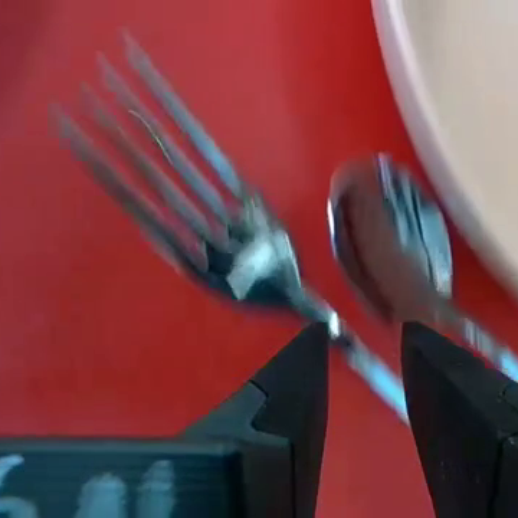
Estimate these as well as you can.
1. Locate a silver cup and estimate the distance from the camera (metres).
I can't spot any silver cup.
